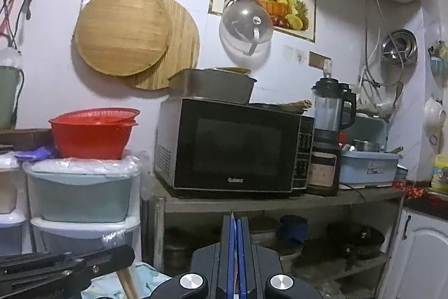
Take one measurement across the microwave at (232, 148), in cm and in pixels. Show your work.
Actual size ≈ 26.8 cm
Edges: (227, 195), (238, 104)
Size in the image = √((238 - 227)² + (195 - 104)²) = 92 px
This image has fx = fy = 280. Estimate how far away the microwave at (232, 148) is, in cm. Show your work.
Distance from the camera = focal length × actual size / size in the image = 280 × 26.8 / 92 = 81.6 cm
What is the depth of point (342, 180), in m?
1.099
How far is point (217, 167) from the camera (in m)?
0.808
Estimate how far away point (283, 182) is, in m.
0.896
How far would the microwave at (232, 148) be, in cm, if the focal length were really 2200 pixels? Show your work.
Distance from the camera = focal length × actual size / size in the image = 2200 × 26.8 / 92 = 640.9 cm
